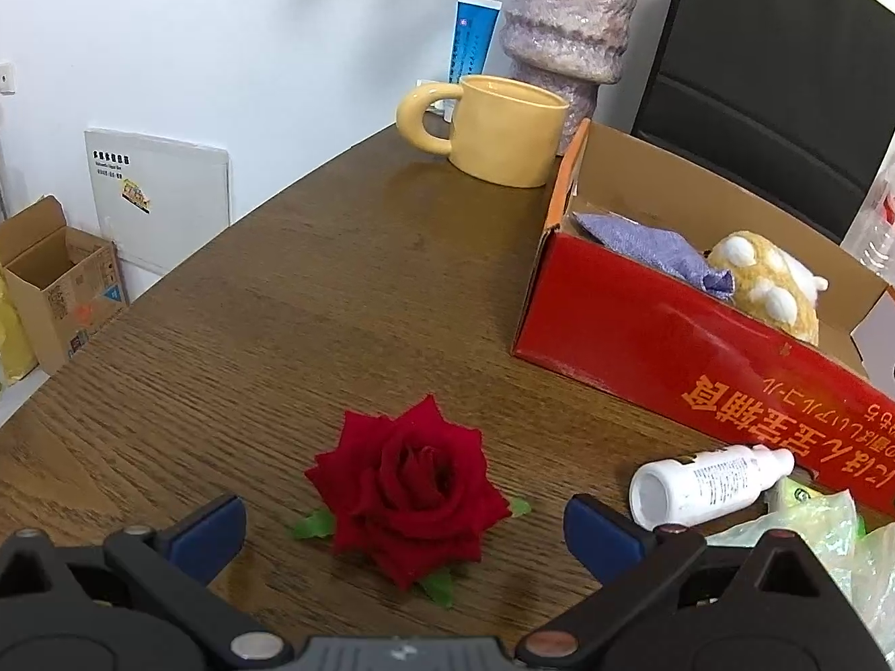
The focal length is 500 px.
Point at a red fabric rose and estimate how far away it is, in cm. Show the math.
Position in the image: (408, 487)
Endpoints: (335, 446), (483, 545)
Span in pixels = √((483 − 335)² + (545 − 446)²) = 178 px
Real span ≈ 5.6 cm
Depth = focal length × real span / span in pixels = 500 × 5.6 / 178 = 15.7 cm
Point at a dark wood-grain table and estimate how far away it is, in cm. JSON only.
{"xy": [290, 301], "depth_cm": 24.6}
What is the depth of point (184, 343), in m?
0.216
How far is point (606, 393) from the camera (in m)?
0.231
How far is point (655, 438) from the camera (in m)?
0.215
